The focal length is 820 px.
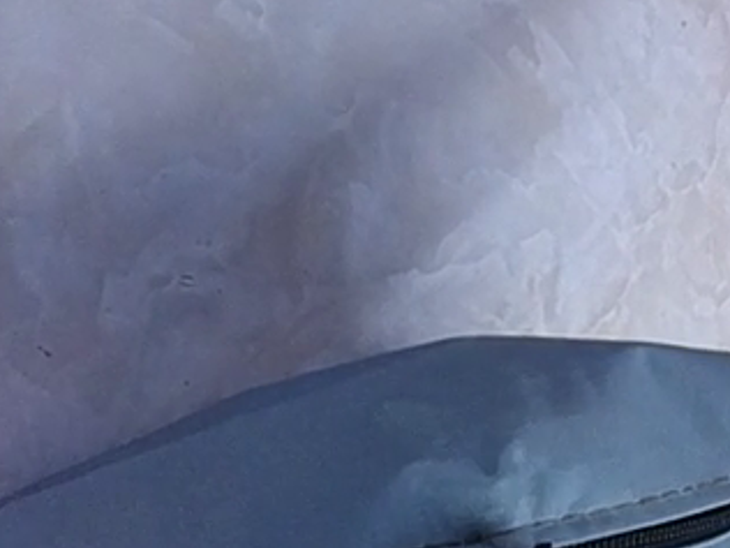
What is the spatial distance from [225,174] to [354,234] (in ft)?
0.121

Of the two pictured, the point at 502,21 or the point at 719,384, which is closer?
the point at 719,384

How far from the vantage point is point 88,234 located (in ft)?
0.587

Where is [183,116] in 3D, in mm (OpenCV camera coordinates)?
(-44, -37, 189)

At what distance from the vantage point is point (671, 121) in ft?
0.854

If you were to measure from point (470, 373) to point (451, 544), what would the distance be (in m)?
0.028

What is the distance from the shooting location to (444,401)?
108mm

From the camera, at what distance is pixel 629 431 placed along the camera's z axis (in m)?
0.107

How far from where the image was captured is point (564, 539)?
3.89 inches

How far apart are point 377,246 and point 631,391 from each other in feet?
0.353

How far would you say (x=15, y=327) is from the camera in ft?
0.560

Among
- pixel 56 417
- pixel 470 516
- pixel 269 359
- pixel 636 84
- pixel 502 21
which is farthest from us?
pixel 636 84

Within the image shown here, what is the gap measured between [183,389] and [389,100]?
0.092 meters

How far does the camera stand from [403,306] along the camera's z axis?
21.3 cm

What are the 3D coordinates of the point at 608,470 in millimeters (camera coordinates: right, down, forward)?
(32, 27, 103)

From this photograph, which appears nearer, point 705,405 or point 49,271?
point 705,405

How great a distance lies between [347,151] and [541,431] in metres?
0.119

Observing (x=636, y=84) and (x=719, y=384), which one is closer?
(x=719, y=384)

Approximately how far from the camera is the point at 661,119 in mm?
259

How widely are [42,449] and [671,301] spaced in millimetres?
194

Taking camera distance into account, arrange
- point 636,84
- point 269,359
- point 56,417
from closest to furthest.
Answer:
point 56,417 → point 269,359 → point 636,84

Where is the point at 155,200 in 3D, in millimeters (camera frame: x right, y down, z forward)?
(-49, -16, 186)

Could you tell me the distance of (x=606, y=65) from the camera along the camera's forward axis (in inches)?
9.79
